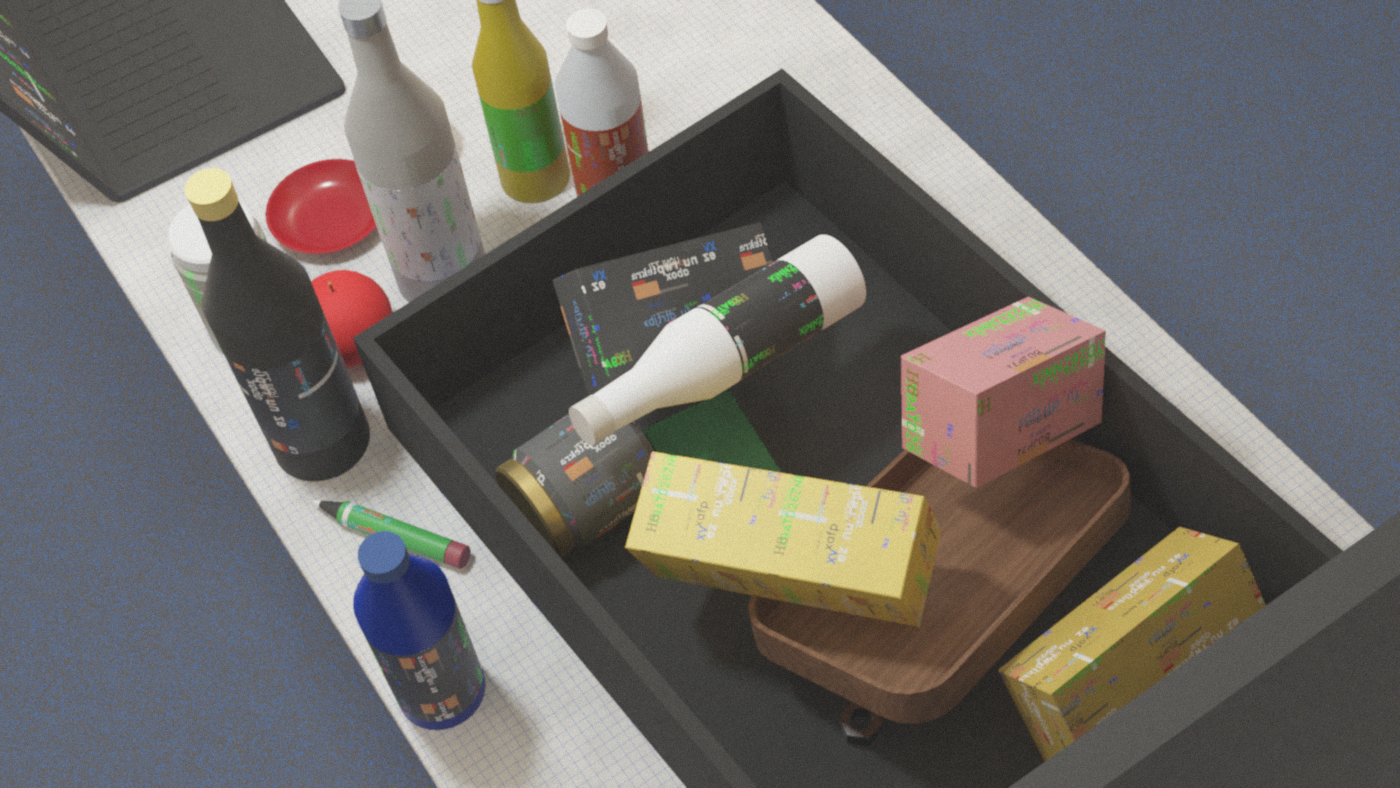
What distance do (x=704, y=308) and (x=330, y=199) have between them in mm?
433

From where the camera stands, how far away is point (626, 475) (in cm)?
131.0

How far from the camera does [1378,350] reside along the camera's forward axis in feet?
8.046

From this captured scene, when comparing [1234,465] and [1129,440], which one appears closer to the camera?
[1234,465]

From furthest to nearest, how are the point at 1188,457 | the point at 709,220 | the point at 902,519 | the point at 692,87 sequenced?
the point at 692,87 > the point at 709,220 > the point at 1188,457 > the point at 902,519

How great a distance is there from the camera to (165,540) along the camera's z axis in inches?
95.50

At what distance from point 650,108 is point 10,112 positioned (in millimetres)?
521

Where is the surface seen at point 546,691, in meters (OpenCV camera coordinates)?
(-0.108, 0.209, 1.299)

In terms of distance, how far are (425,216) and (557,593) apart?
0.332 meters

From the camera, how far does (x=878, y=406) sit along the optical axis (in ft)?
4.622

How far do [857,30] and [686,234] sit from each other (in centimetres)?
144.1

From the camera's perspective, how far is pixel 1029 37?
281.8cm

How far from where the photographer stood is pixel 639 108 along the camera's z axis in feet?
4.728

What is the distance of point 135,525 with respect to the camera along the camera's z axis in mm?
2442

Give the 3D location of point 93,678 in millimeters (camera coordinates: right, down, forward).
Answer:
(-760, 357, 2319)

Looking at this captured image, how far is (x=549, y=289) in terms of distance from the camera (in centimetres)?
143.1

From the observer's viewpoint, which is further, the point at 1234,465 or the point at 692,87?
the point at 692,87
